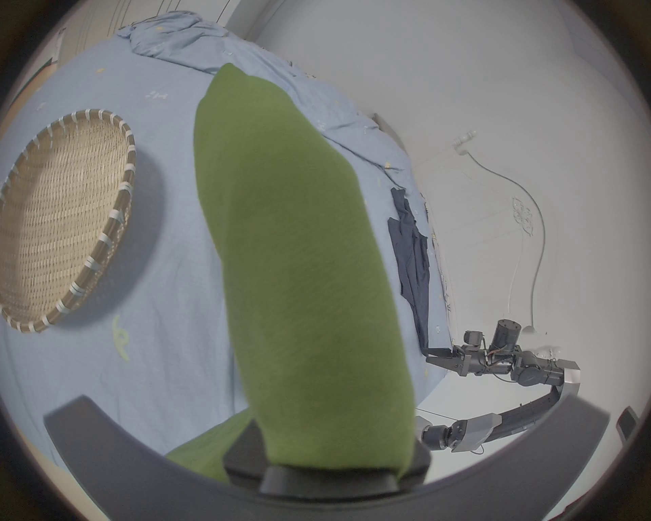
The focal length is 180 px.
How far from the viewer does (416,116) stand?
118.7 centimetres

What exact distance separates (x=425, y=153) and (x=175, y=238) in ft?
5.320

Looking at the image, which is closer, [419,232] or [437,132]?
[419,232]

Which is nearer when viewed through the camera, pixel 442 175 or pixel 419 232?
pixel 419 232

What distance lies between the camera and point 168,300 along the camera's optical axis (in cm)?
17.1

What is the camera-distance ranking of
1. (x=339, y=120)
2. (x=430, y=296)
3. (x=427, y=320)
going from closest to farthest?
(x=339, y=120), (x=427, y=320), (x=430, y=296)

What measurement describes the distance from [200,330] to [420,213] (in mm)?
1112

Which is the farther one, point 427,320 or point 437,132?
point 437,132

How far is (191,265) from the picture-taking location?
20.1 centimetres

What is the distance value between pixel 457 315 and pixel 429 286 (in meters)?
0.325

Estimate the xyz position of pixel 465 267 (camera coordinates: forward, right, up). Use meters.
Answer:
(0.818, 0.783, -0.040)

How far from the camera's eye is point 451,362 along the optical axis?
0.898ft

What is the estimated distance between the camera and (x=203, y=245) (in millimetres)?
218

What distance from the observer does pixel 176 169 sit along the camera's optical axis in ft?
0.681

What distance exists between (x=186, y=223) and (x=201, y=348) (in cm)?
17.4

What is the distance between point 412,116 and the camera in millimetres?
1194

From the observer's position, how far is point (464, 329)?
751mm

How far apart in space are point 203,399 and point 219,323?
0.106 m

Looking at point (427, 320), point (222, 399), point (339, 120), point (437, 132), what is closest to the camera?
point (222, 399)

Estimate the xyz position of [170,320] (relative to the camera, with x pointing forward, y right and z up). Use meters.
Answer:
(0.166, -0.193, -0.074)

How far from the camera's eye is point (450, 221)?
931 mm

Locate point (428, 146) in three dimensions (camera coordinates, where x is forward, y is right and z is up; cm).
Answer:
(113.6, 83.5, 92.5)

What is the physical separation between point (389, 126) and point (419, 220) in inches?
43.33
